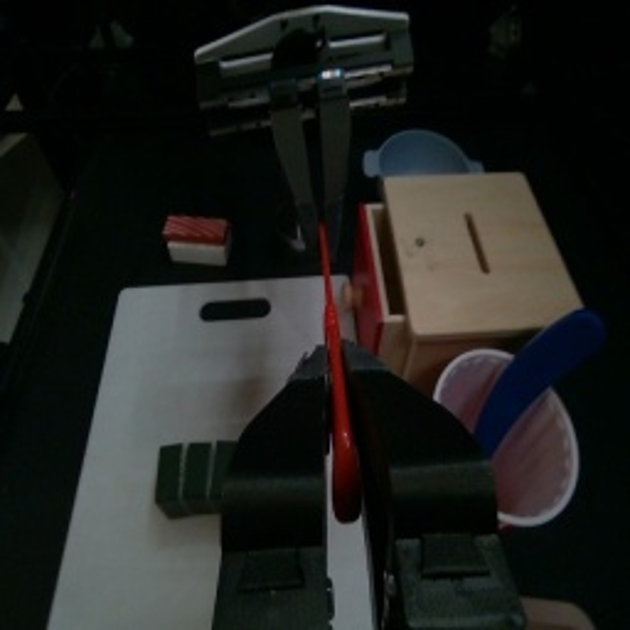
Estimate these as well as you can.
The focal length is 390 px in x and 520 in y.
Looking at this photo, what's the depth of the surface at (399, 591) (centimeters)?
Approx. 6.9 cm.

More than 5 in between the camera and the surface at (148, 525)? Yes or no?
Yes.

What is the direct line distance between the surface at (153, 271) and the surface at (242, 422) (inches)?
Approx. 6.9 in.

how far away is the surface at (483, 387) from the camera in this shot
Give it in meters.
Approx. 0.284 m.

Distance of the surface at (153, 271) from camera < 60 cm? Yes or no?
Yes.

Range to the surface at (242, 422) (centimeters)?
Approx. 35.2 cm.

